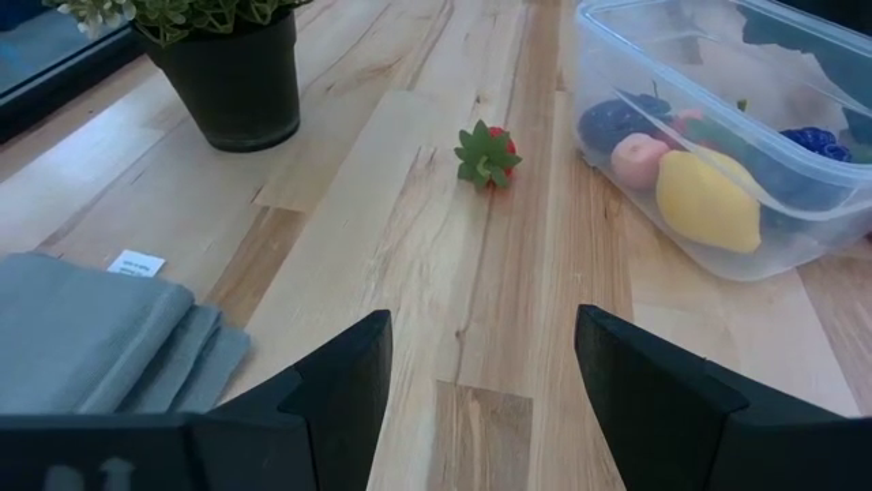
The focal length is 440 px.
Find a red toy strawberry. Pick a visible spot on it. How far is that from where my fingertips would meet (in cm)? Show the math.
Where the fingertips would meet: pixel (481, 327), depth ≈ 11.0 cm
Red toy strawberry: pixel (485, 150), depth ≈ 25.3 cm
Forward = object depth - fingertip depth = 25.3 - 11.0 = 14.3 cm
Right of the fingertips ≈ 1.6 cm
Down from the fingertips ≈ -7.6 cm
Straight-line distance = √(forward² + right² + down²) = √(14.3² + 1.6² + (-7.6)²) = 16.3 cm
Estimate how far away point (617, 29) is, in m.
0.255
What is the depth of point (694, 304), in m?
0.213
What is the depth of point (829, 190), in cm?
15.8
